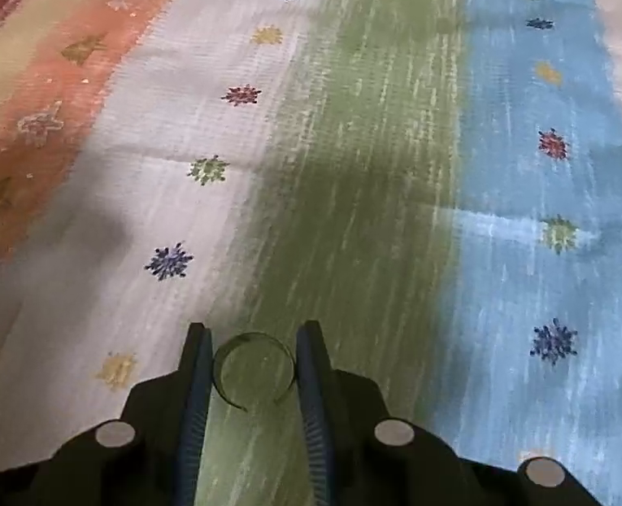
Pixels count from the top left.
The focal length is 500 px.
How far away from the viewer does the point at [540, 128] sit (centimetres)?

It's about 27.2 cm away.

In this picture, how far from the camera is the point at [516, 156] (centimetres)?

I'd say 26.4 cm.

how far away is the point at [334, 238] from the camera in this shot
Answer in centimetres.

Approximately 24.5 cm.

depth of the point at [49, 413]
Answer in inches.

Roughly 8.0 in.

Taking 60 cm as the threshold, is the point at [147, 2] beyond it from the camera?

no

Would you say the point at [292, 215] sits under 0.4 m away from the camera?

yes

